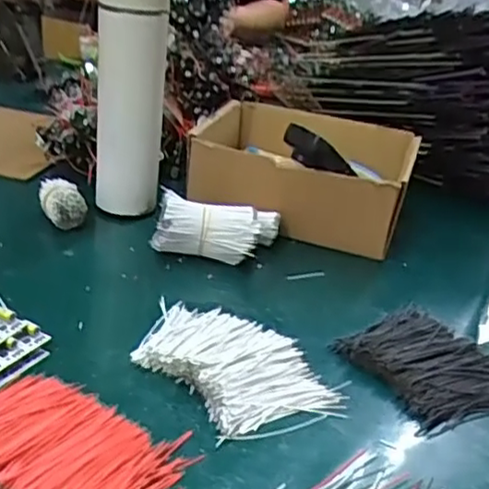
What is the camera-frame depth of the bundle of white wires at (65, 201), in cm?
64.2
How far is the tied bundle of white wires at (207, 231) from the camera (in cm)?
61.2
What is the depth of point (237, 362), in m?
0.456
